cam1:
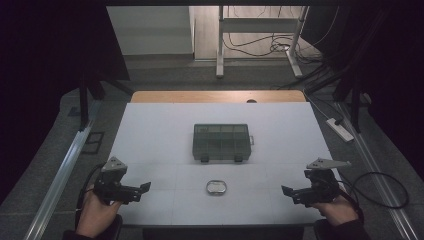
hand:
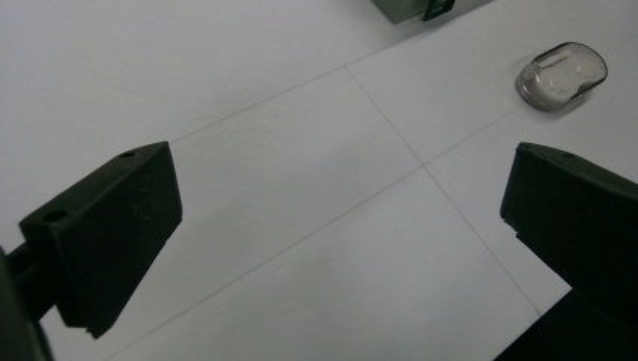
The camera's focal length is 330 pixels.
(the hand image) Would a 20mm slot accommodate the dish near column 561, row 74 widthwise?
nope
